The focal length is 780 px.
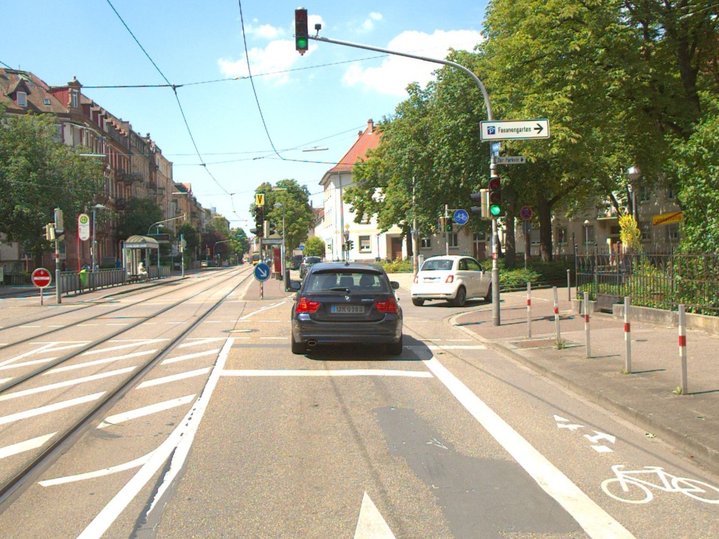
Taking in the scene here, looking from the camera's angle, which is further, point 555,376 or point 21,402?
point 555,376

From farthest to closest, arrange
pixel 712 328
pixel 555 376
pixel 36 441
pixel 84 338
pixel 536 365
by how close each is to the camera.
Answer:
pixel 84 338
pixel 712 328
pixel 536 365
pixel 555 376
pixel 36 441

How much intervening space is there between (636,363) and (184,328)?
1007cm

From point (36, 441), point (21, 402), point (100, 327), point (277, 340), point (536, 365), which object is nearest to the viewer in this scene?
point (36, 441)

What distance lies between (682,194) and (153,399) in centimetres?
1008

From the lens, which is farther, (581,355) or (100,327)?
(100,327)

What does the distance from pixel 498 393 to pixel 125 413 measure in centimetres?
410

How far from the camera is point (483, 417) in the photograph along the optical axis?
7.70 metres

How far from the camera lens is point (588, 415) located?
7.72 m

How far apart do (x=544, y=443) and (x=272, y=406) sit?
9.32 ft

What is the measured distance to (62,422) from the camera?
23.6ft

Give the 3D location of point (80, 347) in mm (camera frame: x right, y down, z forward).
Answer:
(-4933, 1315, 13690)

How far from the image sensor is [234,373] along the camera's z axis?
33.7 feet

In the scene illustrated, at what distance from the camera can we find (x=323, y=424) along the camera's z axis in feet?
23.8

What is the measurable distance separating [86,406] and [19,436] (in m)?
1.35

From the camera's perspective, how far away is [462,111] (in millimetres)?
37131

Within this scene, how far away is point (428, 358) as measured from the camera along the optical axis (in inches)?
475

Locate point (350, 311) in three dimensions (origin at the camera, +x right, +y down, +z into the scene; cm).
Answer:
(-14, 59, 1146)

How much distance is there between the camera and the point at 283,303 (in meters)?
26.2

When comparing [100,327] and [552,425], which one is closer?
[552,425]

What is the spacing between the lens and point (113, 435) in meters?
6.59

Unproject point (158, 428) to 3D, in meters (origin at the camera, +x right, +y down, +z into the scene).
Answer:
(-1.78, 1.34, 6.88)

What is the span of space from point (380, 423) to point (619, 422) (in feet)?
7.51
